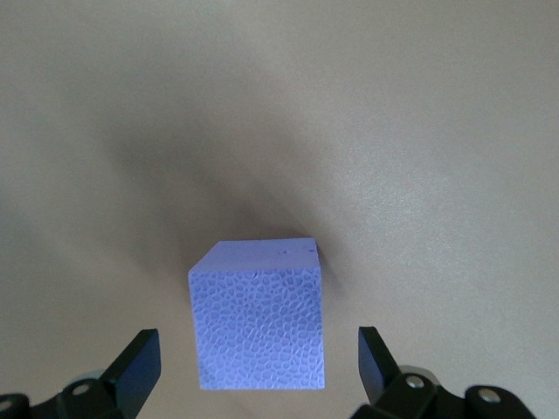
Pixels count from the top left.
how much left or right till im lined up with the blue block @ (x=255, y=288)
Answer: The lateral move that lines the hand up with the blue block @ (x=255, y=288) is 0.1 cm to the left.
Teleop check: in the wrist view, should I jog up or down to line up with the blue block @ (x=255, y=288), and how far?
Answer: In the tool frame, the up-or-down offset from the tool line to the blue block @ (x=255, y=288) is 2.6 cm up.
I'd like the distance from the camera to the blue block @ (x=255, y=288).
Answer: The camera is separated from the blue block @ (x=255, y=288) by 15.2 cm.
